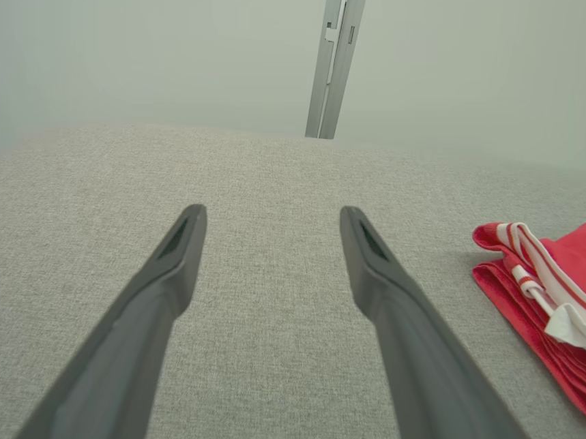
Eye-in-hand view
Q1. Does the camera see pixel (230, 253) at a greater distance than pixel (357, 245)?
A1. yes

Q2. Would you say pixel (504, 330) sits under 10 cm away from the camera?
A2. no

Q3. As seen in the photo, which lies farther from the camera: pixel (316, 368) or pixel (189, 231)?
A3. pixel (316, 368)

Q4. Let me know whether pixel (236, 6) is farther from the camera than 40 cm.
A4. yes

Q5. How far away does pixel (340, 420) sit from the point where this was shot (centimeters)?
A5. 19.0 cm

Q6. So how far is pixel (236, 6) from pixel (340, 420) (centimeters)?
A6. 74.4 cm

